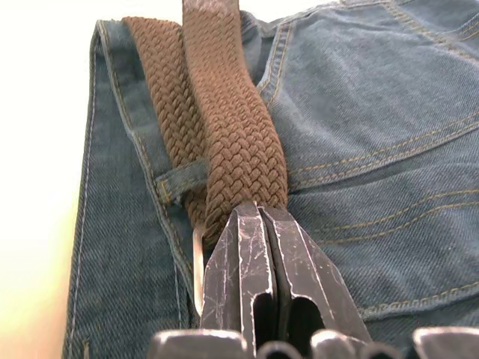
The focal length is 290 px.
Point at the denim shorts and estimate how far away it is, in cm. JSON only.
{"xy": [367, 84], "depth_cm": 18.2}
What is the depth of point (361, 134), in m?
0.15
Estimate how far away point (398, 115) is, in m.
0.17
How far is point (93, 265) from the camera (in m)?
0.11
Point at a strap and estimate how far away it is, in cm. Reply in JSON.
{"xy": [233, 132], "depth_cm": 11.2}
